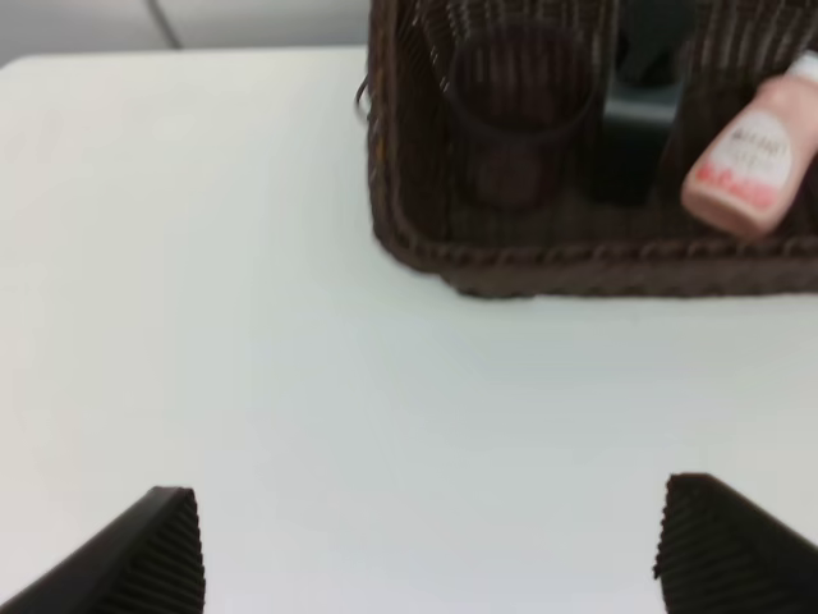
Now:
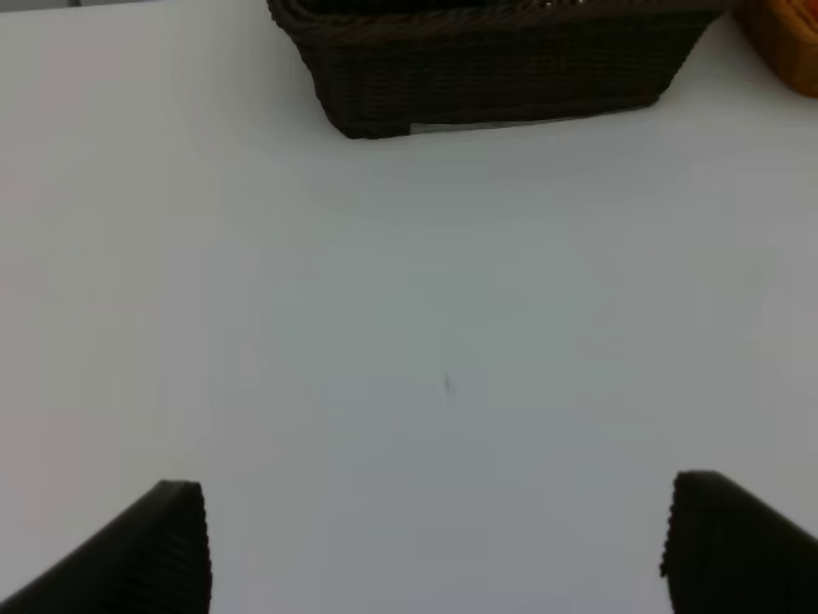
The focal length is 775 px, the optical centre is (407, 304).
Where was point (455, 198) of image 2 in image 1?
[574, 404]
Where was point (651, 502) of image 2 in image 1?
out of view
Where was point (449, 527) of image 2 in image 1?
out of view
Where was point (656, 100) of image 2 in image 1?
out of view
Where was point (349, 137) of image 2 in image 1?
[463, 294]
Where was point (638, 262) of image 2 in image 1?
hidden
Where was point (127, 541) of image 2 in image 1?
on the gripper
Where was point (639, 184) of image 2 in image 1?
[806, 416]
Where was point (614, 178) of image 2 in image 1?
[775, 401]
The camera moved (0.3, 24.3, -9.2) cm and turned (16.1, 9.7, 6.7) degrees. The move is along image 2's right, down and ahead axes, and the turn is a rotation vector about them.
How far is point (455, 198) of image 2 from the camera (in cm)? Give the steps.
Same point in image 1: (574, 404)
Lens distortion: small
Without the rotation = (574, 404) rotated by (-16.1, -9.7, -6.7) degrees = (471, 620)
Shift in y = 620 - 198 = 422 px
Pixels from centre = 620 - 304 = 316 px
Depth = (focal length · move down - pixels from centre · move ahead) / shift = (775 · 24.3 - 316 · (-9.2)) / 422 = (18832.5 - (-2907.2)) / 422 = 21739.7 / 422 = 51.5 cm
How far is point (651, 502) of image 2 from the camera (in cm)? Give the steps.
Same point in image 1: out of view, so can't triangulate
Estimated depth ≈ 39.5 cm
